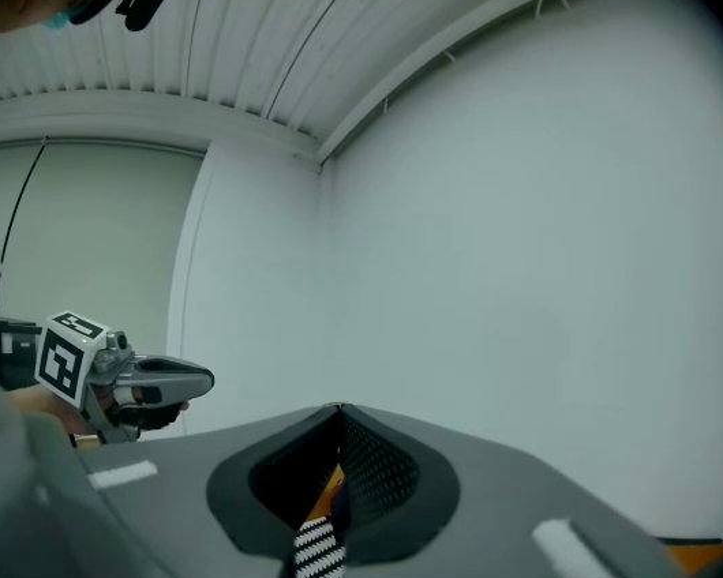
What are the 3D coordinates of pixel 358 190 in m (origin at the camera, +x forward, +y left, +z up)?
(1.671, 0.021, 0.837)

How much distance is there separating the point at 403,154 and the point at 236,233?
4.803ft

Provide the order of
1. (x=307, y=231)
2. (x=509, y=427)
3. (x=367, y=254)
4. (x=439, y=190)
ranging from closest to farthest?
(x=509, y=427) → (x=439, y=190) → (x=367, y=254) → (x=307, y=231)

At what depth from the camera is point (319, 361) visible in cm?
168.1

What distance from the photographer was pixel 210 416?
1255 millimetres

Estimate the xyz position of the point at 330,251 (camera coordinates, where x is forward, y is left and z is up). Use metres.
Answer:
(1.798, 0.269, 0.334)

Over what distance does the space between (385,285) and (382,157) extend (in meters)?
1.042

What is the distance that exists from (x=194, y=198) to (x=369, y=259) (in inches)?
62.75

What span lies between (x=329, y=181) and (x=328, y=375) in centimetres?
189.0

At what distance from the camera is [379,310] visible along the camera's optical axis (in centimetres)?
128.8

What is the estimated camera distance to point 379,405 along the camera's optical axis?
3.716 feet

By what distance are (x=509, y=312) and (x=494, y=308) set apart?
0.066m

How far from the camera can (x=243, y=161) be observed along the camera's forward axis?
1.650 m

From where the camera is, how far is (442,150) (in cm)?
108.6

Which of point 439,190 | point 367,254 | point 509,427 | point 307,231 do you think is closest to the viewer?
point 509,427

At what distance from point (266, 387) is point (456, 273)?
1.686 m

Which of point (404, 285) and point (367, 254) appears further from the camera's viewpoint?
point (367, 254)

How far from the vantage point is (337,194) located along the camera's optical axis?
1888mm

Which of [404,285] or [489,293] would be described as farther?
[404,285]

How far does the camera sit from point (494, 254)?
0.826m

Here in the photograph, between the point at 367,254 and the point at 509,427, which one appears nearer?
the point at 509,427

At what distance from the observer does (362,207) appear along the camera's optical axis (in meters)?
1.588

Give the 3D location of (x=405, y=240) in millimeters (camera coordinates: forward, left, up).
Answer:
(1225, -267, 292)
